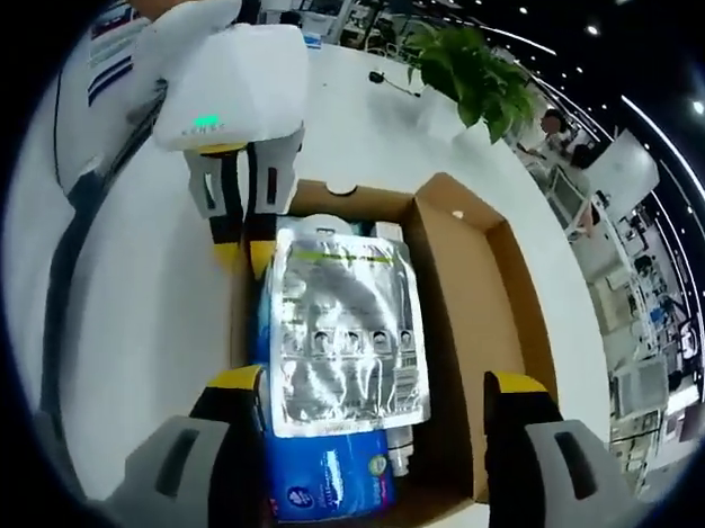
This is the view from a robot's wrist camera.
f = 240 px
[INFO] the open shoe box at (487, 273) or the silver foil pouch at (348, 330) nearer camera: The silver foil pouch
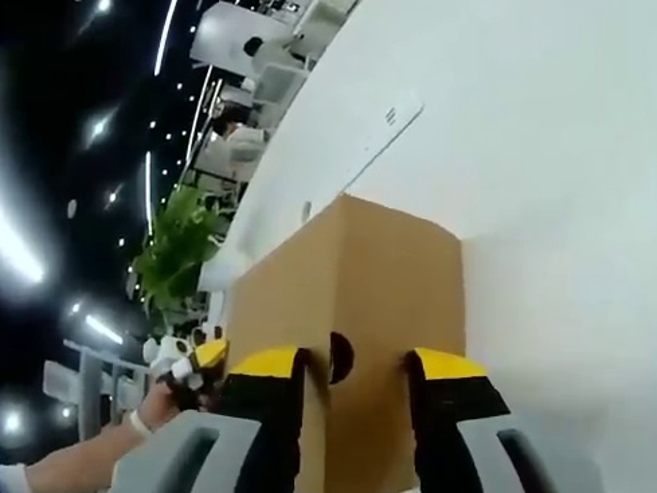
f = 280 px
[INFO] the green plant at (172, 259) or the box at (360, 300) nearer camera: The box
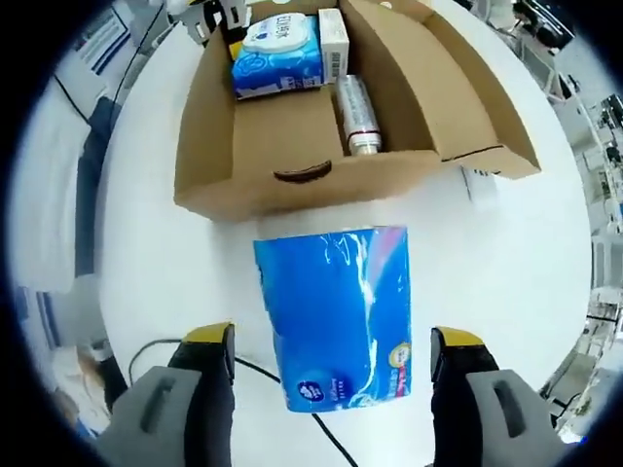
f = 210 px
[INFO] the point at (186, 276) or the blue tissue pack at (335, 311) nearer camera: The blue tissue pack at (335, 311)
